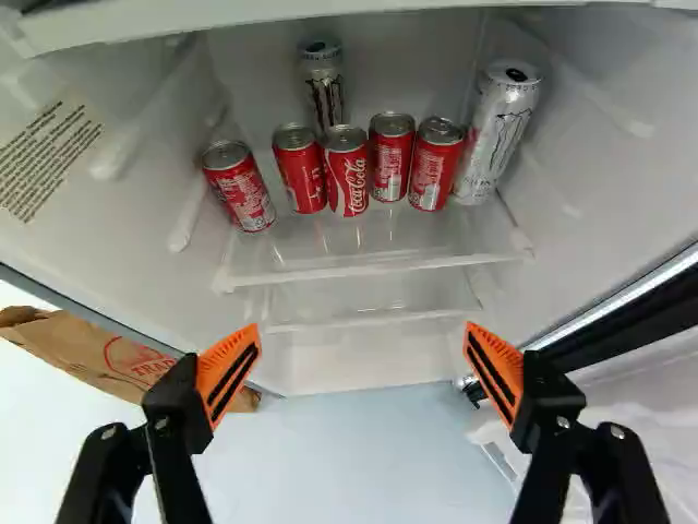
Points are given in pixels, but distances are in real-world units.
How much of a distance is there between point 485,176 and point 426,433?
51.0cm

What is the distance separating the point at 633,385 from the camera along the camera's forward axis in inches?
8.61

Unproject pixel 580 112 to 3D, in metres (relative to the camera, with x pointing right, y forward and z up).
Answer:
(0.204, 0.235, 0.147)

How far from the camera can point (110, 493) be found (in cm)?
8.6

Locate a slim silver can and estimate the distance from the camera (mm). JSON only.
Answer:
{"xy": [325, 86], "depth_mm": 324}

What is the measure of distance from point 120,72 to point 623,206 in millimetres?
420

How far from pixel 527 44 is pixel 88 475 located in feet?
1.561

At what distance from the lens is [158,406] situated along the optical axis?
0.103m

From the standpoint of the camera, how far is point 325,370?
0.619m

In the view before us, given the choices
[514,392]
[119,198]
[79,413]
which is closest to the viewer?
[514,392]

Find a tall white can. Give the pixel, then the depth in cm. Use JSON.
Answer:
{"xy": [496, 131], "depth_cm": 28.0}

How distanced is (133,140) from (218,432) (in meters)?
0.582

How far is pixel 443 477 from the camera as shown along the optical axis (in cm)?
50.5

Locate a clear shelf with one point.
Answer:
(372, 255)

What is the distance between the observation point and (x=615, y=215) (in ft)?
0.718

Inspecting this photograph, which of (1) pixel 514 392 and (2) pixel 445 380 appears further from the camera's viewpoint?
(2) pixel 445 380

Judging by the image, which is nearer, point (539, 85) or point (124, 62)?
point (124, 62)

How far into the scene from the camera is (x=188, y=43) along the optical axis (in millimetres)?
288

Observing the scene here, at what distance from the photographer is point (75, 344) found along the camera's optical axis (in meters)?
0.419

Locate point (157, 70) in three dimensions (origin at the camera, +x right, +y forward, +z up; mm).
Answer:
(-191, 240, 191)
